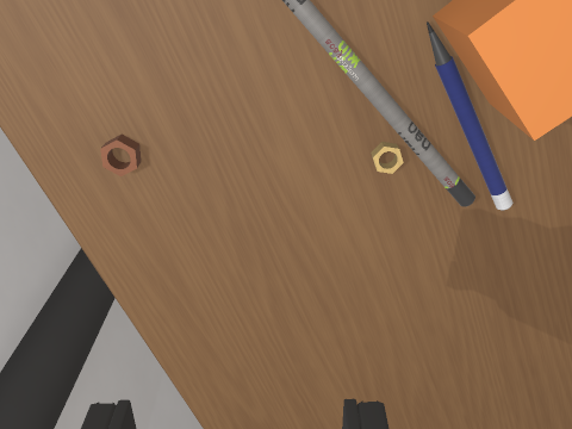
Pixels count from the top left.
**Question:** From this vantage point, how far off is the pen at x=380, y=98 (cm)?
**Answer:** Looks like 23.1 centimetres.

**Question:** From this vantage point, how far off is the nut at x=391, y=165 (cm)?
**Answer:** Looks like 25.1 centimetres.

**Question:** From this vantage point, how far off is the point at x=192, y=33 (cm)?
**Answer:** Looks like 22.6 centimetres.

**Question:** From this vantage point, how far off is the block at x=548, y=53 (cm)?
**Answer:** Looks like 18.2 centimetres.

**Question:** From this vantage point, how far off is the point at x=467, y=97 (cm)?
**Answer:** Looks like 23.3 centimetres.

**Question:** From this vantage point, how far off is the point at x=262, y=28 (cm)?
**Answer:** Looks like 22.5 centimetres.

